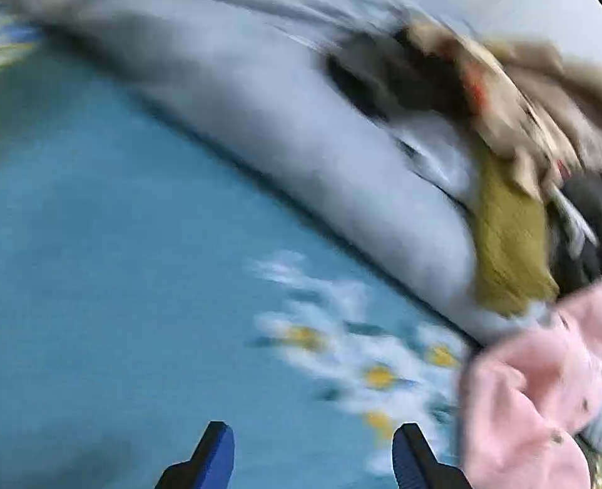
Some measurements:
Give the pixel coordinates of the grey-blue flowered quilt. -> (240, 77)
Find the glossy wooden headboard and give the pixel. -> not visible
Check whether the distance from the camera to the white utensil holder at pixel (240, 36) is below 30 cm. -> no white utensil holder in this image
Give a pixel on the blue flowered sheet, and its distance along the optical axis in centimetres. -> (52, 296), 16.3 cm
